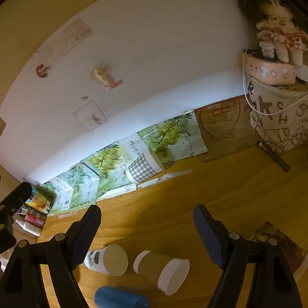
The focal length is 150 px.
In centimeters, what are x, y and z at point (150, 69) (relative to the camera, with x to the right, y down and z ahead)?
(-0.7, -17.7, 27.0)

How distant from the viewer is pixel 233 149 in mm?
335

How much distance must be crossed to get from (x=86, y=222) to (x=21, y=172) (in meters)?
0.632

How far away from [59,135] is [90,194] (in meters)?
0.227

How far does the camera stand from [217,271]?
17.8cm

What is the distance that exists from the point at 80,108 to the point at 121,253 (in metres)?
0.347

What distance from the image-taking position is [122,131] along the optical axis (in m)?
0.373

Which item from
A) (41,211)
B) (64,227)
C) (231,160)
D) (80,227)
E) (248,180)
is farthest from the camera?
(41,211)

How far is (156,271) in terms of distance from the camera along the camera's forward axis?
175mm

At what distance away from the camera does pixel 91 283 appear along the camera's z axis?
23.4 cm

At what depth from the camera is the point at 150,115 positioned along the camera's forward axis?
0.348 meters

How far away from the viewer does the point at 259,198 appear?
0.231 meters

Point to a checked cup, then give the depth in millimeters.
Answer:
[144, 165], 354 millimeters

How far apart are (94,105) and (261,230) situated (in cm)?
41.4

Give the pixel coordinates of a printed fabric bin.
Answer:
[288, 118]

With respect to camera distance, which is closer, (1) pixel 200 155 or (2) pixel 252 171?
(2) pixel 252 171

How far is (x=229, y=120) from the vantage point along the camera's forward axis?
14.41 inches

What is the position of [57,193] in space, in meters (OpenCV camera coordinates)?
(-0.449, 0.175, 0.552)

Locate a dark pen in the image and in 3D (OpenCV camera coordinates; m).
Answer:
[273,155], at (0.287, -0.004, 0.264)
